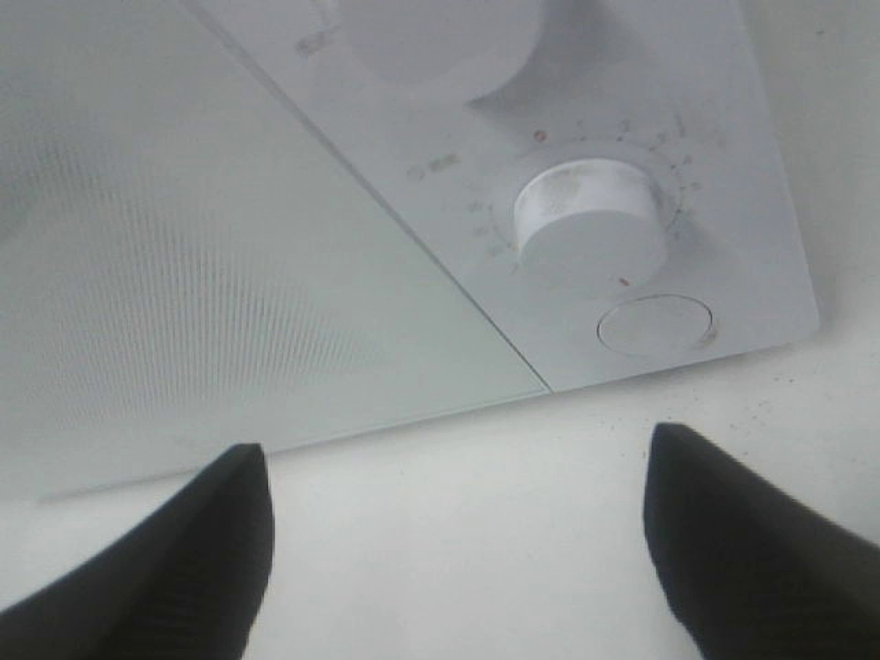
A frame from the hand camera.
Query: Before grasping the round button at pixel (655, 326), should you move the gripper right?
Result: Yep
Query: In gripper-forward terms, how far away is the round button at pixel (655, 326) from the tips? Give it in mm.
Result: 105 millimetres
